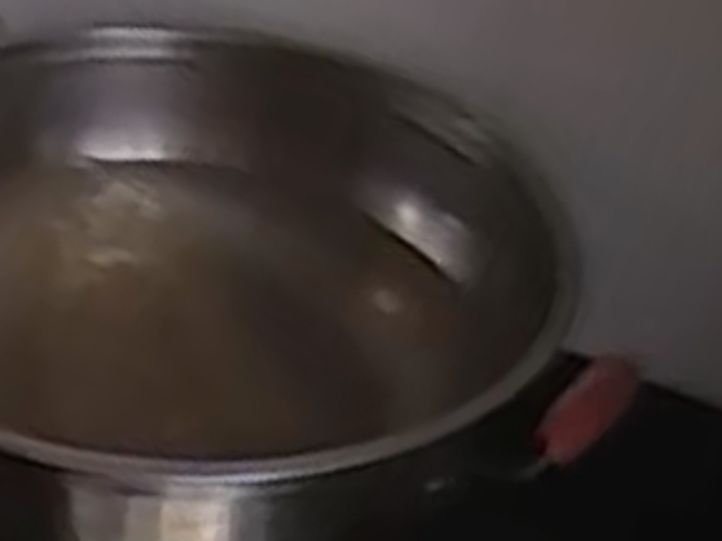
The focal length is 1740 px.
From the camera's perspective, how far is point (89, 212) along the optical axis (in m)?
0.808

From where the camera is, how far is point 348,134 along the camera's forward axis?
80.7 cm

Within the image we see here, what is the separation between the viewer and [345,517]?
666 mm

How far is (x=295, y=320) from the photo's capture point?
0.788 metres

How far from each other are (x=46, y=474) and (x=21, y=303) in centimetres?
16.2

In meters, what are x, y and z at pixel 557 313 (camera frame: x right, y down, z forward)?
(0.073, 0.016, 0.669)

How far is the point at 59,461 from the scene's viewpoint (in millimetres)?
605

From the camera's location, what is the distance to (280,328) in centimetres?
78.7

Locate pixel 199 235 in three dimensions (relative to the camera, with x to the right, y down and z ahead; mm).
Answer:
(-76, -17, 816)

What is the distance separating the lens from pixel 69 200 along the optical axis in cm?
79.6

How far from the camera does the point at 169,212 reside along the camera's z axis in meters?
0.830

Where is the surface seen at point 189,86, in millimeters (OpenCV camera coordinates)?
(-81, -87, 818)

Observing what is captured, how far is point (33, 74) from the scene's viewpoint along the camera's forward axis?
0.799m
